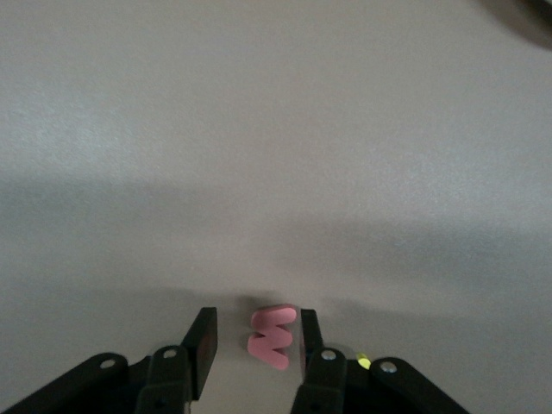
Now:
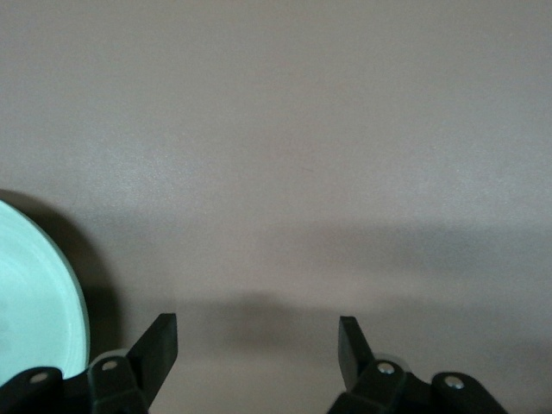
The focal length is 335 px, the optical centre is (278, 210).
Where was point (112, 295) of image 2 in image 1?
out of view
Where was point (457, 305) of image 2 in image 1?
[189, 292]
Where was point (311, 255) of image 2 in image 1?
[17, 218]
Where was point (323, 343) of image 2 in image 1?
[27, 324]
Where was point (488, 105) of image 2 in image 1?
[245, 55]
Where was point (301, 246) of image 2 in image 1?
[5, 206]
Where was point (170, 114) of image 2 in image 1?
out of view
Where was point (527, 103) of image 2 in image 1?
[292, 57]
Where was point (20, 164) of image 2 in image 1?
out of view
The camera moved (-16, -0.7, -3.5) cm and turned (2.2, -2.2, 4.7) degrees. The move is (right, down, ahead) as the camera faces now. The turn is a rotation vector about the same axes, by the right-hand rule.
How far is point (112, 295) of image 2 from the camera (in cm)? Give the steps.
In image 1: out of view, so can't triangulate
Depth ≈ 22.5 cm
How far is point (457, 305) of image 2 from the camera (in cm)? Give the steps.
In image 1: (189, 292)
Lens distortion: small
With the camera's turn undone = (189, 292) rotated by (-2.2, 2.2, -4.7) degrees = (209, 311)
Shift in x = 209 - 457 = -248 px
Pixels from centre = 209 - 278 = -69 px
Depth = (focal length · move right - pixels from centre · move ahead) / shift = (335 · (-16) - (-69) · (-3.5)) / (-248) = (-5360 - 241.5) / (-248) = -5601.5 / (-248) = 22.6 cm
